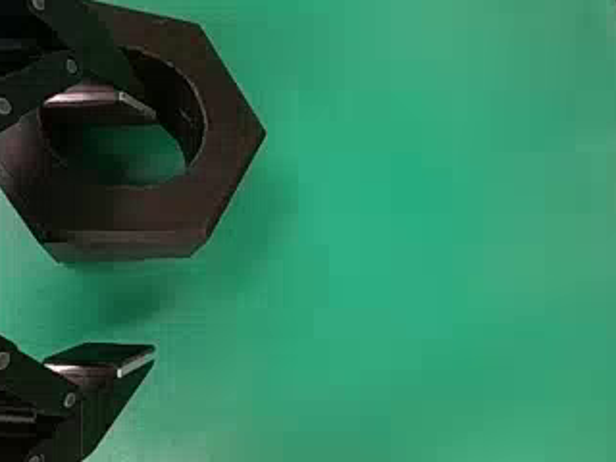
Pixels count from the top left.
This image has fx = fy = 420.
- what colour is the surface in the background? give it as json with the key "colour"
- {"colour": "green"}
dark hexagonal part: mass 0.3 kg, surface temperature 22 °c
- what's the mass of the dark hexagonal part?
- the dark hexagonal part has a mass of 0.3 kg.
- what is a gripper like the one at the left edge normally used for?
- it's used for grasping and holding objects so a robot or person can move them.
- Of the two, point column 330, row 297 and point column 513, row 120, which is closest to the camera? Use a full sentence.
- When point column 330, row 297 and point column 513, row 120 are compared by distance to the camera, the closer is point column 330, row 297.
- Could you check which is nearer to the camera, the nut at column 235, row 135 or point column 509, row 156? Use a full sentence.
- Checking the nut at column 235, row 135 against point column 509, row 156, the one with less depth is the nut at column 235, row 135.
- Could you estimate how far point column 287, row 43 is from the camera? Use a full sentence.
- The distance from the camera to point column 287, row 43 is 9.3 inches.
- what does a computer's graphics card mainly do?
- renders images for the display
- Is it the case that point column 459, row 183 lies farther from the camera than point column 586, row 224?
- No
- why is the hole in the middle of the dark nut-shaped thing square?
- it isn't square, it's round
